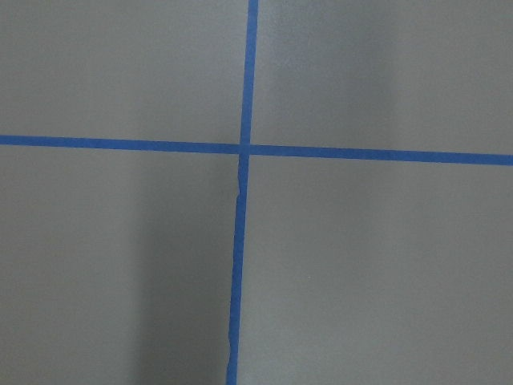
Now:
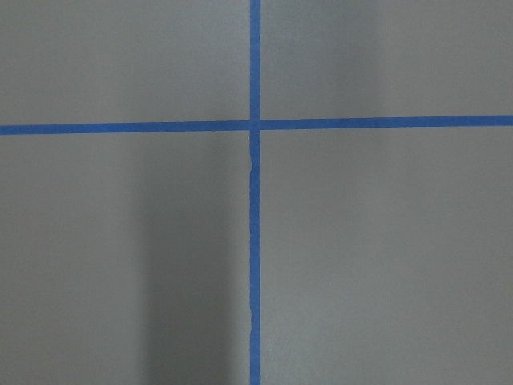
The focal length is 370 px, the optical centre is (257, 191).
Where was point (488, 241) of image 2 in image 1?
[478, 283]
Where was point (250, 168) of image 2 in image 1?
[237, 193]
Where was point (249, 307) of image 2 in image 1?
[228, 338]
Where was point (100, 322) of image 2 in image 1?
[72, 344]
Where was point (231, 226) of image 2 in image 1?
[214, 252]
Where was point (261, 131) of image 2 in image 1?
[251, 156]
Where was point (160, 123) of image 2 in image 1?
[149, 142]
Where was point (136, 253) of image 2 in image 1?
[114, 274]
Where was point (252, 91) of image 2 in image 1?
[243, 115]
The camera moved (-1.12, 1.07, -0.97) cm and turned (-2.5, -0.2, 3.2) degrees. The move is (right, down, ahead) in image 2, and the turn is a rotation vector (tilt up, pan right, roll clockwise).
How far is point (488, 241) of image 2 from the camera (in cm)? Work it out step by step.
Same point in image 1: (478, 283)
Lens distortion: small
Corrected for the turn = (478, 283) rotated by (2.5, 0.2, -3.2) degrees = (482, 254)
Parallax in y = 254 − 241 = 13 px
Pixels from centre = 254 − 191 = 63 px
Depth = (focal length × move down − pixels from centre × move ahead) ÷ parallax = (370 × 1.07 − 63 × (-0.97)) ÷ 13 = (395.9 − (-61.11)) ÷ 13 = 457.01 ÷ 13 = 35.2 cm
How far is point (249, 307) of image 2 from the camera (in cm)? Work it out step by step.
Same point in image 1: (228, 338)
Lens distortion: small
Corrected for the turn = (228, 338) rotated by (2.5, 0.2, -3.2) degrees = (237, 321)
Parallax in y = 321 − 307 = 14 px
Pixels from centre = 321 − 191 = 130 px
Depth = (focal length × move down − pixels from centre × move ahead) ÷ parallax = (370 × 1.07 − 130 × (-0.97)) ÷ 14 = (395.9 − (-126.1)) ÷ 14 = 522 ÷ 14 = 37.3 cm
